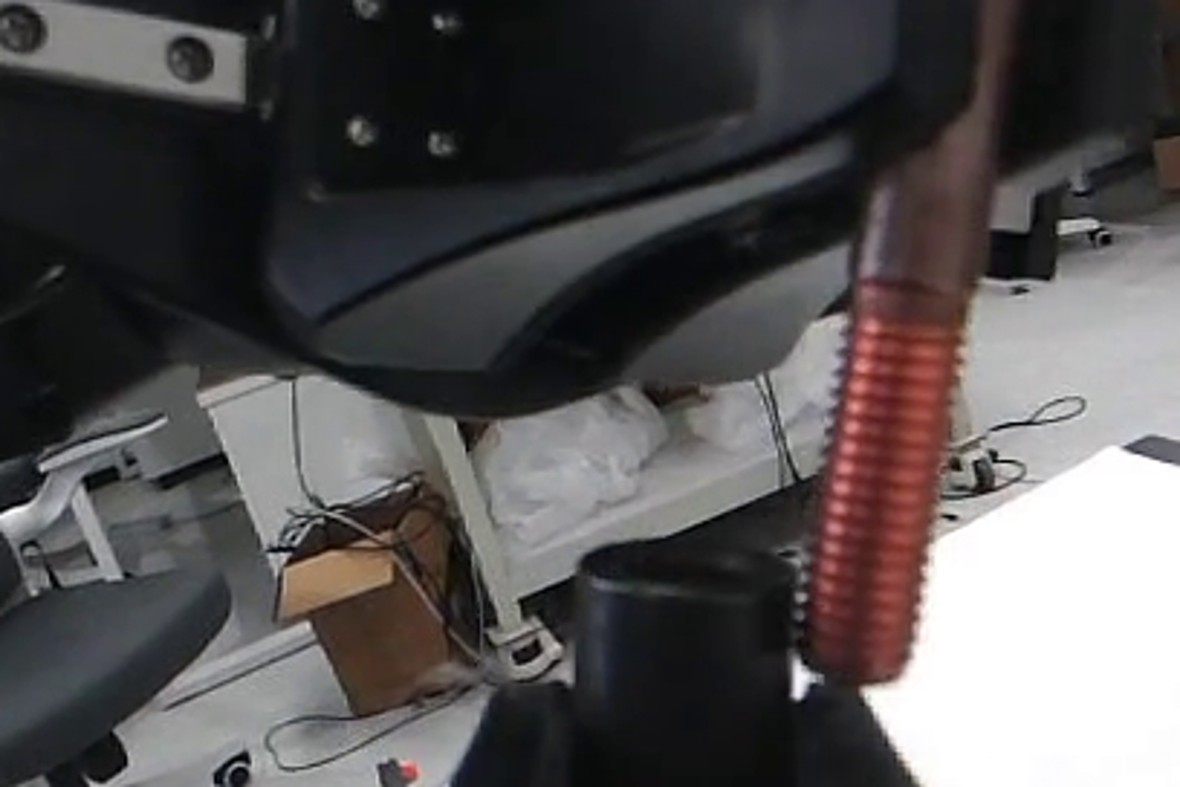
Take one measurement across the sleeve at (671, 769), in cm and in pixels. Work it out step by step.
Physical size ≈ 1.6 cm
Edges: (570, 765), (793, 774)
Size in the image = √((793 - 570)² + (774 - 765)²) = 223 px
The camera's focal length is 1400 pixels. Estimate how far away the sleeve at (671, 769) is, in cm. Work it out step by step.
Distance from the camera = focal length × physical size / size in the image = 1400 × 1.6 / 223 = 10.0 cm
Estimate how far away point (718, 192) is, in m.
0.117
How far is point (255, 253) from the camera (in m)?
0.150
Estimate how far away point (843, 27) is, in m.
0.106
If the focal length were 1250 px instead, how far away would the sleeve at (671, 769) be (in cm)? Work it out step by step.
Distance from the camera = focal length × physical size / size in the image = 1250 × 1.6 / 223 = 9.0 cm
